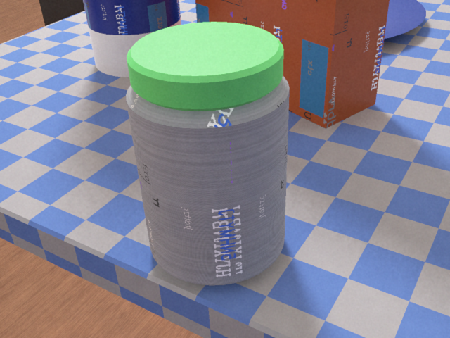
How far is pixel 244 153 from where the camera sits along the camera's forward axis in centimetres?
21.1

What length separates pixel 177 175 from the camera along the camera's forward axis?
0.217 m

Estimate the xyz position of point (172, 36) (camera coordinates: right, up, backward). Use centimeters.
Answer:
(-2.4, 5.9, -23.1)

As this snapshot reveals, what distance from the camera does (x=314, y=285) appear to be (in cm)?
25.5

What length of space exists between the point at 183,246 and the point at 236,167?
0.051 metres

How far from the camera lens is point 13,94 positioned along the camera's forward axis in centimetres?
45.8

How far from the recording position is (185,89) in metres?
0.196

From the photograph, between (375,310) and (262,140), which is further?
(375,310)

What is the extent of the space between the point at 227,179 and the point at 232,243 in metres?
0.037

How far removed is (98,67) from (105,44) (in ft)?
0.104

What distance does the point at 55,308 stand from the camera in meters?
1.365

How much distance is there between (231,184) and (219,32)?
0.231 ft

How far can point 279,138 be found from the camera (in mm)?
223

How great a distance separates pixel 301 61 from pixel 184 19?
279 mm

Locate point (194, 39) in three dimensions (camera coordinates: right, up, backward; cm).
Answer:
(-1.4, 5.8, -22.8)

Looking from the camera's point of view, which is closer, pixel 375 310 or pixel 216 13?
pixel 375 310

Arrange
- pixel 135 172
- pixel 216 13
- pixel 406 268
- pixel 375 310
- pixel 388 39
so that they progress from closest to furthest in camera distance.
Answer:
pixel 375 310
pixel 406 268
pixel 135 172
pixel 216 13
pixel 388 39

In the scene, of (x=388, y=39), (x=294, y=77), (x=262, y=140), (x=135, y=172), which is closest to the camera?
(x=262, y=140)

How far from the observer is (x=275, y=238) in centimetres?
25.4

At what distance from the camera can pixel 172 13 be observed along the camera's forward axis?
0.469m

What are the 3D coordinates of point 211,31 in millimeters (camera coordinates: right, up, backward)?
(-6, 63, -235)

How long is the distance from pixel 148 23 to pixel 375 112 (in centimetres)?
21.0
